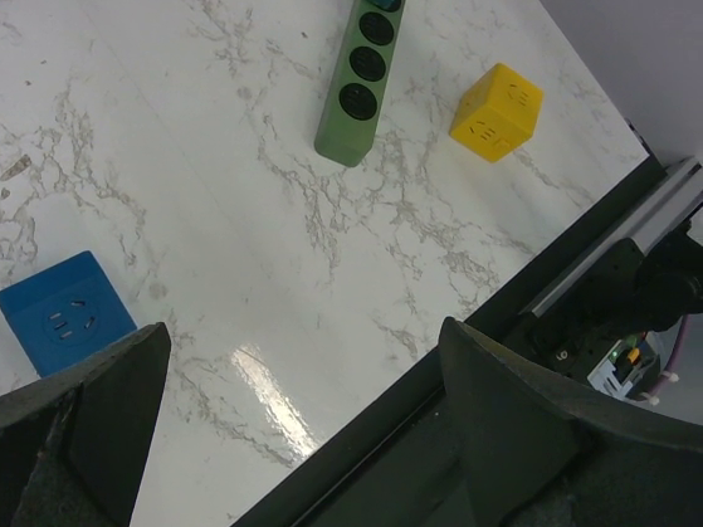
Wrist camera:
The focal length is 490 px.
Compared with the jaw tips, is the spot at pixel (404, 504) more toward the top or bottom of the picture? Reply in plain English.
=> The spot at pixel (404, 504) is closer to the bottom edge than the jaw tips.
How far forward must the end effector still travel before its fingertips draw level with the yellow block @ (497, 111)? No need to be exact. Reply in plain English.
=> Estimated 13 inches.
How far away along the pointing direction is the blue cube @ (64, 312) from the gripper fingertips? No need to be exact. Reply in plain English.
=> About 3 inches.
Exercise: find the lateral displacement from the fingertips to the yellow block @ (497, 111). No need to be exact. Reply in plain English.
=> It comes to 7 inches to the right.
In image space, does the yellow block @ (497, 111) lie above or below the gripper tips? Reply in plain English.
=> In the camera image, the yellow block @ (497, 111) is above the gripper tips.
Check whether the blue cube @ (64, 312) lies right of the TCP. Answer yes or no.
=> no
